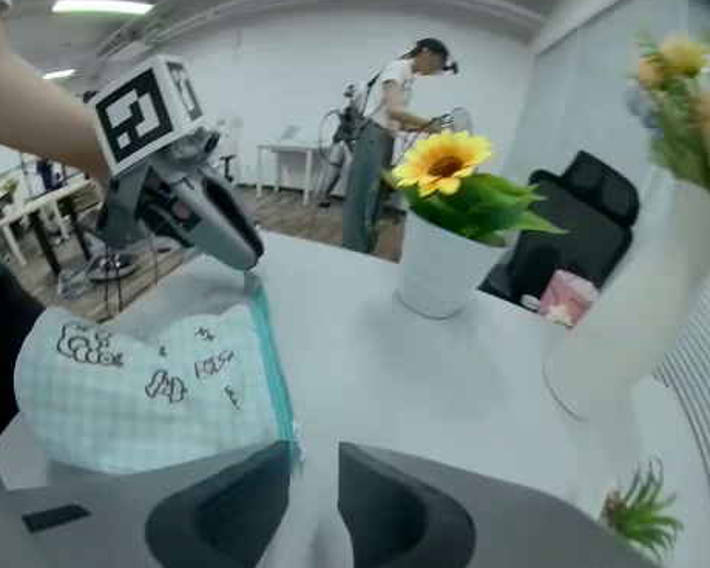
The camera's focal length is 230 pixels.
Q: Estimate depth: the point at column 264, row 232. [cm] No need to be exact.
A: 38 cm.
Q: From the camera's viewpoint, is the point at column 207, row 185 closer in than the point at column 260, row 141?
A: Yes.
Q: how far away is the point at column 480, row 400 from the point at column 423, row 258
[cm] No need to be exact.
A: 14 cm.
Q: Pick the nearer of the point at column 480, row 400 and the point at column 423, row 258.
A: The point at column 480, row 400.
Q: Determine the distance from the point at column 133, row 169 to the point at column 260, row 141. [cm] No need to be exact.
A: 349 cm.
